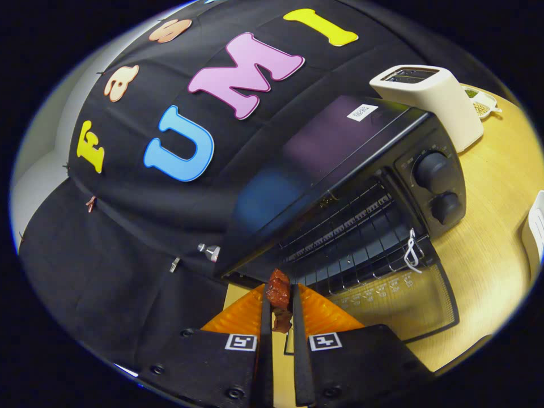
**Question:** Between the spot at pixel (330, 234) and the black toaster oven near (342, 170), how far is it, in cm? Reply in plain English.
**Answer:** Roughly 20.3 centimeters.

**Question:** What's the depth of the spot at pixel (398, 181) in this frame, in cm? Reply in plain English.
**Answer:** Estimated at 11.7 centimeters.

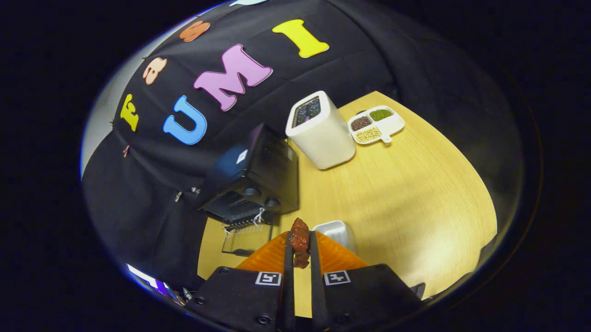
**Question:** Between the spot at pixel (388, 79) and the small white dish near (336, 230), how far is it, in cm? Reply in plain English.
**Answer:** Roughly 84.5 centimeters.

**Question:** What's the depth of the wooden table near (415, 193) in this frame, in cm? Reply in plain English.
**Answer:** Estimated at 21.4 centimeters.

